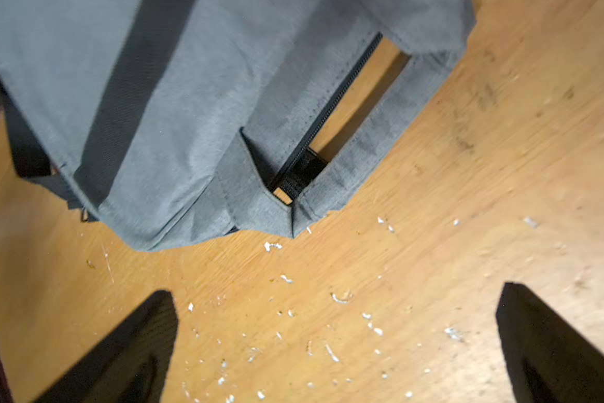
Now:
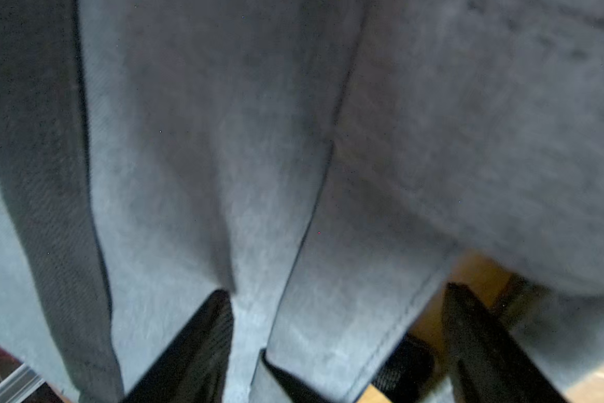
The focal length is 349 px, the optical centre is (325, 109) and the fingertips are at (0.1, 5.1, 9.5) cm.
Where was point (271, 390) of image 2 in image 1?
[238, 151]
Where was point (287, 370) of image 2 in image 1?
[252, 138]
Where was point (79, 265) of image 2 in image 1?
[164, 33]
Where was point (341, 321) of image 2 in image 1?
[300, 88]
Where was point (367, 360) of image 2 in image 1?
[303, 124]
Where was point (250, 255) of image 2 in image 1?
[271, 37]
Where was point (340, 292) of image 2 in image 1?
[307, 65]
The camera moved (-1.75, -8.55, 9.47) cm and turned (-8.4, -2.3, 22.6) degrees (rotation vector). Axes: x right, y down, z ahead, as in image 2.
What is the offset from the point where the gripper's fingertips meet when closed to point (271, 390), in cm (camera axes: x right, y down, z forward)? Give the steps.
In image 1: (238, 151)
Lens distortion: small
Without the rotation = (238, 151) rotated by (8.4, 2.3, -22.6) degrees = (266, 128)
Disparity in y = 128 - 390 = -262 px
Pixels from centre = 128 - 109 = 19 px
Depth = (focal length * move down - pixels from centre * move ahead) / disparity = (349 * (-8.55) - 19 * 9.47) / (-262) = (-2983.95 - 179.93) / (-262) = -3163.88 / (-262) = 12.1 cm
Right of the camera: about -1.9 cm
Down from the camera: about 9.1 cm
Offset = (right, down, depth) - fingertips = (-1.9, 9.1, 12.1) - (0.1, 5.1, 9.5) = (-2.0, 4.0, 2.6) cm
Would the fingertips close on that exact spot? no
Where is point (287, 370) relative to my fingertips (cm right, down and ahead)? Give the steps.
In image 1: (252, 138)
Lens distortion: small
Without the rotation = (252, 138) rotated by (8.4, 2.3, -22.6) degrees = (273, 111)
Disparity in y = 111 - 370 = -259 px
Pixels from centre = 111 - 109 = 2 px
Depth = (focal length * move down - pixels from centre * move ahead) / disparity = (349 * (-8.55) - 2 * 9.47) / (-259) = (-2983.95 - 18.94) / (-259) = -3002.89 / (-259) = 11.6 cm
Right of the camera: about -1.3 cm
Down from the camera: about 8.1 cm
Offset = (right, down, depth) - fingertips = (-1.3, 8.1, 11.6) - (0.1, 5.1, 9.5) = (-1.4, 3.0, 2.1) cm
Would the fingertips close on that exact spot? no
